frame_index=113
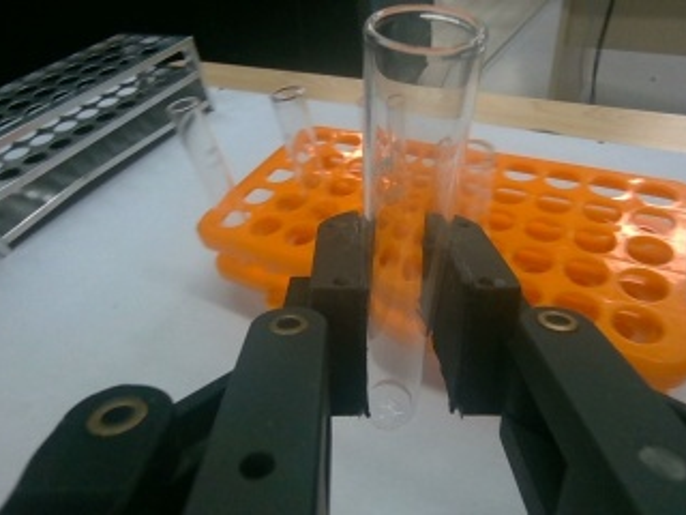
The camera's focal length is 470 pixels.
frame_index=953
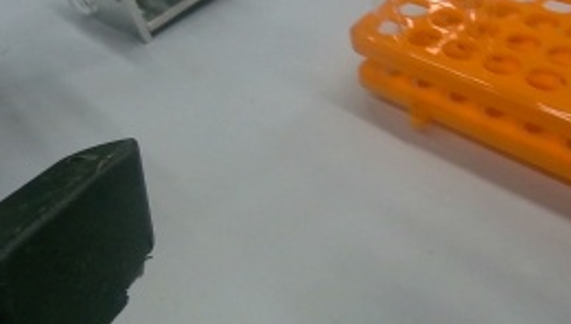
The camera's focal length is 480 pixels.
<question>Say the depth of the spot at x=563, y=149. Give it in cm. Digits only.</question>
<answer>20.8</answer>
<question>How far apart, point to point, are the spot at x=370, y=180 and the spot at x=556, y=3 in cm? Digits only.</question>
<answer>15.6</answer>
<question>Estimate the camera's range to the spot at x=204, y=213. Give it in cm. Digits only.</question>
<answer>25.6</answer>
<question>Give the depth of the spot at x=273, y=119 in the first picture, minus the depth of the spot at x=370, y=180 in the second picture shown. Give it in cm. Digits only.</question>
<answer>21.1</answer>
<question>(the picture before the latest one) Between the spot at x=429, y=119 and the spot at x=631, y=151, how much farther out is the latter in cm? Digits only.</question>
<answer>27.1</answer>
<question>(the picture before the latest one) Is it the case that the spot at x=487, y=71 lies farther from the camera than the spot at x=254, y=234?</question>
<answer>yes</answer>
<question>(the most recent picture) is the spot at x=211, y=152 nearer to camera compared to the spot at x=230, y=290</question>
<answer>no</answer>
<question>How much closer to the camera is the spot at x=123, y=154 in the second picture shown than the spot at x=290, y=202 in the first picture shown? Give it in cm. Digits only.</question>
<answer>19.0</answer>
